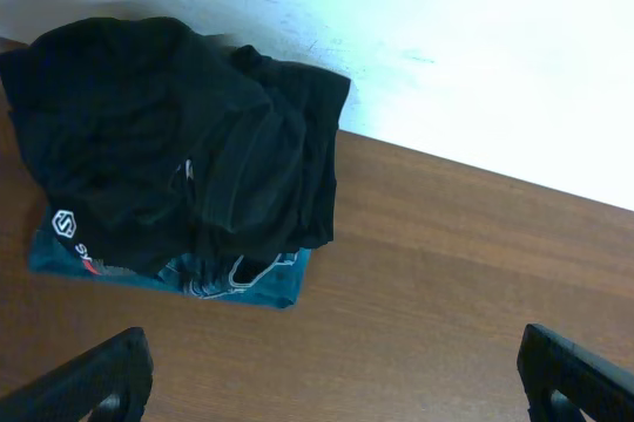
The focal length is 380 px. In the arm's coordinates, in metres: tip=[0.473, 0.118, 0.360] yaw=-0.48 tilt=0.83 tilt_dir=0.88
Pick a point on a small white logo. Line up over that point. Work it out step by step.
Small white logo: at (63, 222)
Going straight down, the gripper lands at: (263, 348)
Error right in the image ≈ -0.177 m
Error up in the image ≈ 0.096 m
Image right, in the arm's axes = (cos(yaw), sin(yaw)) = (cos(-0.48), sin(-0.48)) = (0.887, -0.462)
Image up, in the arm's axes = (-sin(yaw), cos(yaw)) = (0.462, 0.887)
Move = error right * image right + error up * image up = -0.177 * (0.887, -0.462) + 0.096 * (0.462, 0.887) = (-0.113, 0.167) m
Target = tip + move = (0.473, 0.118) + (-0.113, 0.167) = (0.360, 0.285) m
Length of the move = sqrt((-0.113)^2 + 0.167^2) = 0.202 m
Lined up before moving (within 0.02 m)? 0.202 >= 0.02, so no
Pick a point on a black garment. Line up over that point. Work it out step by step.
Black garment: at (134, 101)
Going straight down, the gripper lands at: (263, 348)
Error right in the image ≈ -0.119 m
Error up in the image ≈ 0.174 m
Image right, in the arm's axes = (cos(yaw), sin(yaw)) = (cos(-0.48), sin(-0.48)) = (0.887, -0.462)
Image up, in the arm's axes = (-sin(yaw), cos(yaw)) = (0.462, 0.887)
Move = error right * image right + error up * image up = -0.119 * (0.887, -0.462) + 0.174 * (0.462, 0.887) = (-0.025, 0.209) m
Target = tip + move = (0.473, 0.118) + (-0.025, 0.209) = (0.448, 0.327) m
Length of the move = sqrt((-0.025)^2 + 0.209^2) = 0.210 m
Lined up before moving (within 0.02 m)? 0.210 >= 0.02, so no
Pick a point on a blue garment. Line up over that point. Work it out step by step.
Blue garment: at (204, 279)
Going straight down, the gripper lands at: (263, 348)
Error right in the image ≈ -0.064 m
Error up in the image ≈ 0.062 m
Image right, in the arm's axes = (cos(yaw), sin(yaw)) = (cos(-0.48), sin(-0.48)) = (0.887, -0.462)
Image up, in the arm's axes = (-sin(yaw), cos(yaw)) = (0.462, 0.887)
Move = error right * image right + error up * image up = -0.064 * (0.887, -0.462) + 0.062 * (0.462, 0.887) = (-0.028, 0.085) m
Target = tip + move = (0.473, 0.118) + (-0.028, 0.085) = (0.445, 0.203) m
Length of the move = sqrt((-0.028)^2 + 0.085^2) = 0.089 m
Lined up before moving (within 0.02 m)? 0.089 >= 0.02, so no
